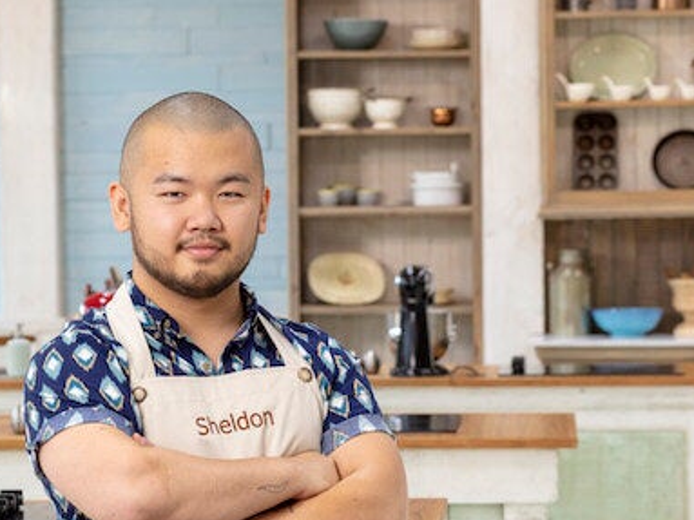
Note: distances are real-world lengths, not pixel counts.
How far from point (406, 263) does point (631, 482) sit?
2717 millimetres

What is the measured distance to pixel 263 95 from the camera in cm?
917

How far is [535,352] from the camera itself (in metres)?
7.75

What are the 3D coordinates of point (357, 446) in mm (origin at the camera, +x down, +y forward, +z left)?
(207, 2166, -12)

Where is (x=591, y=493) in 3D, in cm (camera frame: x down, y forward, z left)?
(70, 589, -74)

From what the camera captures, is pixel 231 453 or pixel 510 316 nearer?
pixel 231 453

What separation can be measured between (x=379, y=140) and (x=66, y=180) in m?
1.71

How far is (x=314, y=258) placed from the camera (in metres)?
8.39

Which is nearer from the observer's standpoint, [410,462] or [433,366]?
[410,462]

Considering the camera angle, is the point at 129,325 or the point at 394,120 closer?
the point at 129,325

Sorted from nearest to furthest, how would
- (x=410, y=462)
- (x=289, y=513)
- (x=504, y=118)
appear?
(x=289, y=513) → (x=410, y=462) → (x=504, y=118)

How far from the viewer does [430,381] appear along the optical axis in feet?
19.2

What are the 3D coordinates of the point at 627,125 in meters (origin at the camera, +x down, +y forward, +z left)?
(-0.54, 7.90, -1.13)

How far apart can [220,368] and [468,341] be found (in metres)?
6.27

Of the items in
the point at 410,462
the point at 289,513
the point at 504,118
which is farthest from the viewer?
the point at 504,118

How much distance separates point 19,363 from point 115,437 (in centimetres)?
417

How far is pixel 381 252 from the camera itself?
27.6 feet

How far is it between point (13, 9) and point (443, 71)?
7.05 feet

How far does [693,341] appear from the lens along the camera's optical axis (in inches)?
300

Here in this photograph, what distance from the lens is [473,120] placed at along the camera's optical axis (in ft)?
26.6

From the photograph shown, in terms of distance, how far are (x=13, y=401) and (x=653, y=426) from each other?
6.38 ft

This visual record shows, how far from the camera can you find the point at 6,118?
9142 millimetres

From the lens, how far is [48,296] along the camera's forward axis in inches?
359
